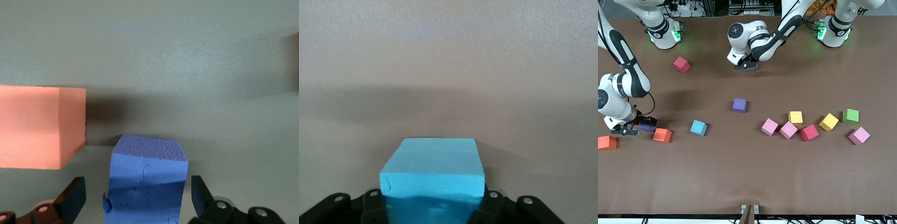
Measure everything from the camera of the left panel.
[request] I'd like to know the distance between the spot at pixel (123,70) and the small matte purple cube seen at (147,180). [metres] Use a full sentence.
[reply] Between the spot at pixel (123,70) and the small matte purple cube seen at (147,180), the distance is 0.108 meters.
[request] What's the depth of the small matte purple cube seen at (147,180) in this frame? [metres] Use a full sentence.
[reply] Measured from the camera, the small matte purple cube seen at (147,180) is 0.135 meters away.
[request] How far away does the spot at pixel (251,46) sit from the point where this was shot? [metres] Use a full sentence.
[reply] The spot at pixel (251,46) lies at roughly 0.180 meters from the camera.
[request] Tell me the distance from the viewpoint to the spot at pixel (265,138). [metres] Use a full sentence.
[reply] Along the camera's viewing axis, the spot at pixel (265,138) is 0.193 meters out.
